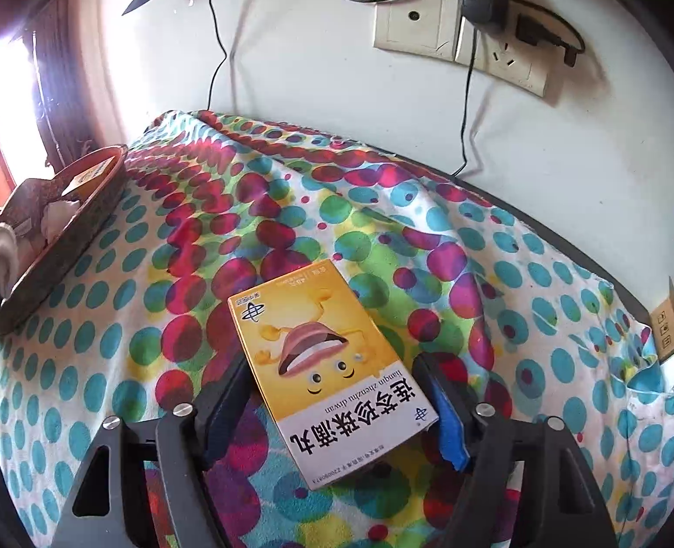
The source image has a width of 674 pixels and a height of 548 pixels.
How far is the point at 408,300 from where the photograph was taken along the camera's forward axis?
144 mm

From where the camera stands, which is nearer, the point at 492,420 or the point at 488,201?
the point at 492,420

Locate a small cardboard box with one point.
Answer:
[668,326]

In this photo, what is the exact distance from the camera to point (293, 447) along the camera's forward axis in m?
0.072

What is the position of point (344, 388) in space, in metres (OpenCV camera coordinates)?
(0.003, 0.039, 0.085)

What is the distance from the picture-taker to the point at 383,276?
154 mm

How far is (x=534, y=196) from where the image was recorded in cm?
20.7

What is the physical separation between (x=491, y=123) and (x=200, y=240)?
0.269m

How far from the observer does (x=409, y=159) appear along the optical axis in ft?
0.884

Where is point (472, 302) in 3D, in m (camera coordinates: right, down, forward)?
(0.073, 0.015, 0.132)

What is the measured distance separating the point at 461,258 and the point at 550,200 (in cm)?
15.5

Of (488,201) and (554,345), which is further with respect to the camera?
(488,201)

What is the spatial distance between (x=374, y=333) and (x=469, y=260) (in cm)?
9.0

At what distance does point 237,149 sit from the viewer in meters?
0.223

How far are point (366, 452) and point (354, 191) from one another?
190 mm

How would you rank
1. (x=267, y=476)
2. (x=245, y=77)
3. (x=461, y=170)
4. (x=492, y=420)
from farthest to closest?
(x=245, y=77) > (x=461, y=170) > (x=267, y=476) > (x=492, y=420)

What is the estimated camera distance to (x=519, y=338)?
0.130 metres

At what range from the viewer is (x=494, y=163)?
21.5 cm
